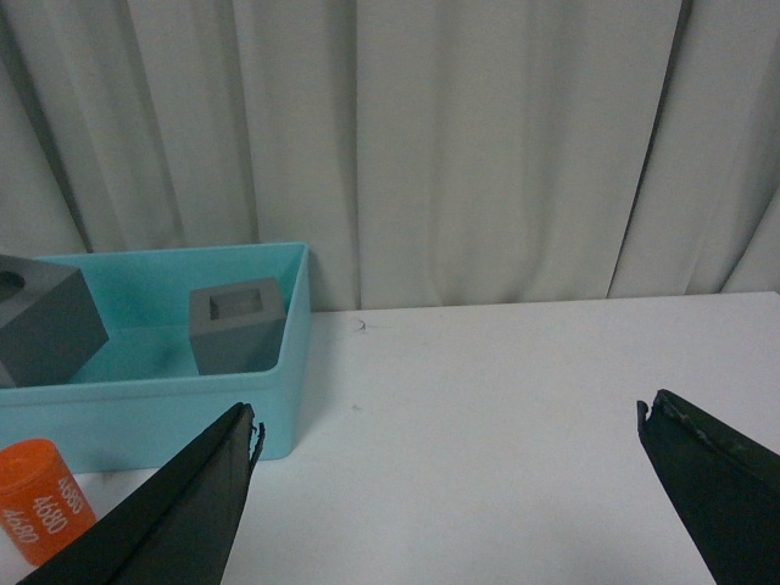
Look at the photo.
Side of the gripper the box at <120, 413> is on (as seen in the image): left
In image terms, the vertical direction the orange cylinder at <46, 512> must move to reach the box at <120, 413> is up.
To line up with the gripper, the orange cylinder at <46, 512> must be moved to the right in this image.
